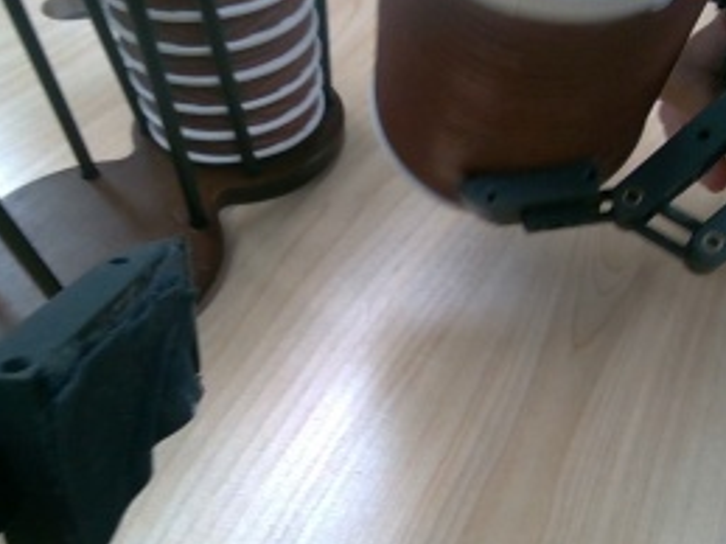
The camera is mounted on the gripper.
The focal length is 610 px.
1. Has the cup at pixel (533, 60) got more than 22 centimetres of space between it and the camera? Answer yes or no.
no
2. Which has the lower depth value, the point at (326, 82) or the point at (657, 363)?
the point at (657, 363)
3. I'd like to know which is nearer the camera: the point at (194, 93) or the point at (351, 525).
the point at (351, 525)
4. What distance separates the cup at pixel (533, 60) from the point at (657, 363)?
15.2 centimetres
5. How far off is the point at (79, 270) from whoever took this picture?
25.2 centimetres
6. The point at (632, 217) nearer to the lens than the point at (548, 35)? Answer yes or no.
no
7. Now find how far the point at (326, 82) is from the point at (351, 525).
21.2 centimetres
